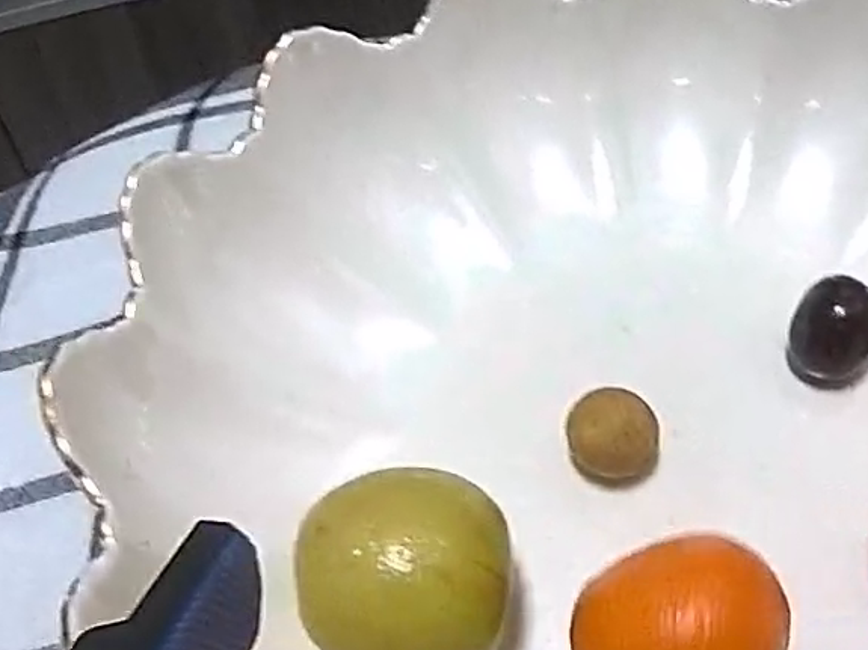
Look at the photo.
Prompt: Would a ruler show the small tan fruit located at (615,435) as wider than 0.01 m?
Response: yes

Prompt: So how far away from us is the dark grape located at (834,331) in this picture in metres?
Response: 0.237

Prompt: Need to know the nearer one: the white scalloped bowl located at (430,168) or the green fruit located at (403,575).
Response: green fruit

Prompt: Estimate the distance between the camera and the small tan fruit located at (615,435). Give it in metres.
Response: 0.221

